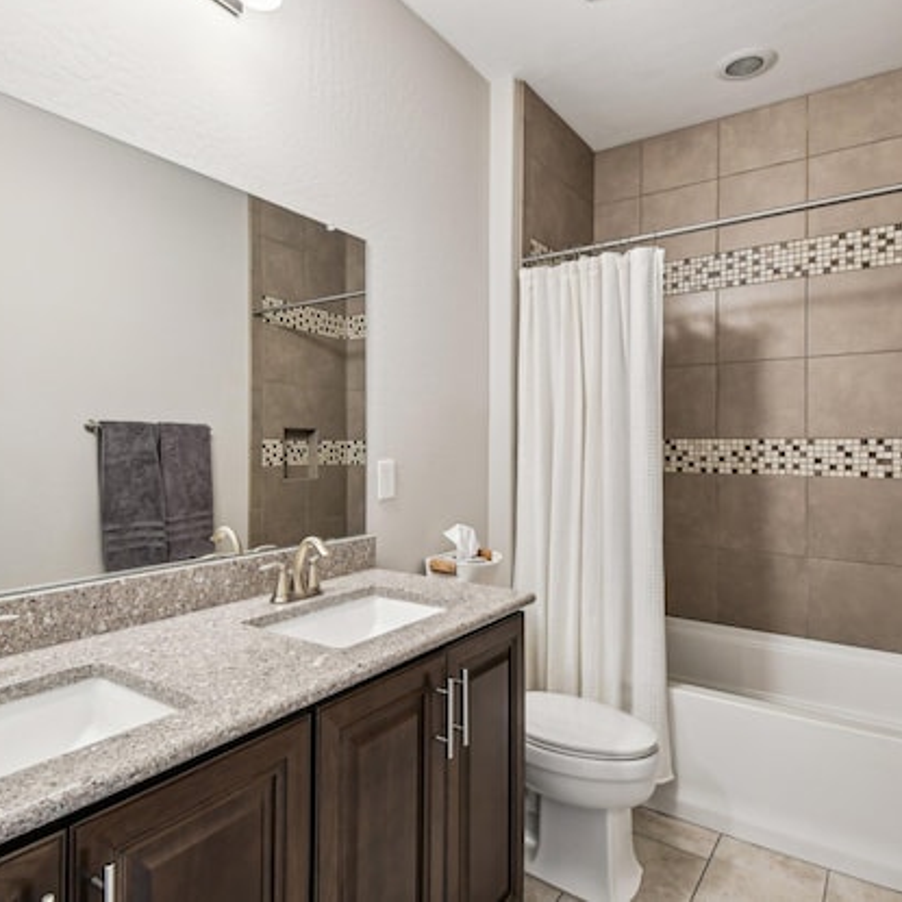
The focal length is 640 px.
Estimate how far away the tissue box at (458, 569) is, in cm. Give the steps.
Endpoints: (424, 560), (501, 571)
Physical span ≈ 25.3 cm
Span in the image = sqrt((501 - 424)^2 + (571 - 560)^2) = 78 px
Depth = focal length * physical span / span in the image = 640 * 25.3 / 78 = 207.6 cm
